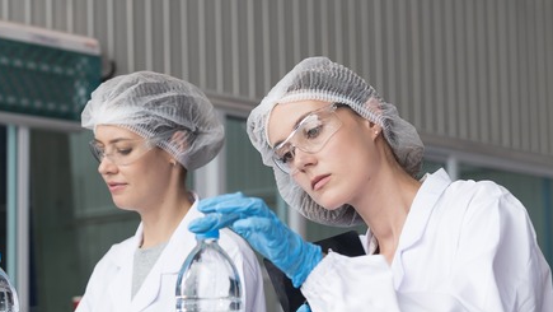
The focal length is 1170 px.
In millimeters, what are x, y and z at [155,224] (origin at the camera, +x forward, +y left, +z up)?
(2779, 288, -163)

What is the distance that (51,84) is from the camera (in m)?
4.53

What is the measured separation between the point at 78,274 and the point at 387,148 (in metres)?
2.67

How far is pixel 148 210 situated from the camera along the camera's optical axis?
109 inches

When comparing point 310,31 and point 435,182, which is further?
point 310,31

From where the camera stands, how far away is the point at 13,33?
4362 mm

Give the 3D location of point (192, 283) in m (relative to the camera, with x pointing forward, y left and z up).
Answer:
(1.82, 0.13, -0.20)

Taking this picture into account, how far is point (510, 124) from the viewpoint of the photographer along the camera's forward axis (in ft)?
23.5

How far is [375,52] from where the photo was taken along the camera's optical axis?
627 centimetres

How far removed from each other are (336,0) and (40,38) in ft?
6.75

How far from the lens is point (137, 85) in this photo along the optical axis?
278cm

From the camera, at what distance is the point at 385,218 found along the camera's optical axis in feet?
7.43

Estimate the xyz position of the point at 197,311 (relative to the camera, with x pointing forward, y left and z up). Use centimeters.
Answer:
(182, 12, -24)

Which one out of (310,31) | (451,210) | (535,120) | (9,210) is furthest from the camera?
(535,120)

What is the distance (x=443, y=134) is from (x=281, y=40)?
1338 mm

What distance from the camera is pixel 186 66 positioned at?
5.19 metres

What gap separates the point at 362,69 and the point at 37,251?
2269mm

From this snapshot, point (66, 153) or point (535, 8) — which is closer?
point (66, 153)

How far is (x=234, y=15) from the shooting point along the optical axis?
5.48 m

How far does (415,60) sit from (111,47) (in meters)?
2.20

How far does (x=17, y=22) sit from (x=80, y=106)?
1.35 feet

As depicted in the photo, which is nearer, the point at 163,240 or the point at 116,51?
the point at 163,240

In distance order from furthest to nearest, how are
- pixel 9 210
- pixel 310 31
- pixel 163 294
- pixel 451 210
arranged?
pixel 310 31 > pixel 9 210 > pixel 163 294 > pixel 451 210
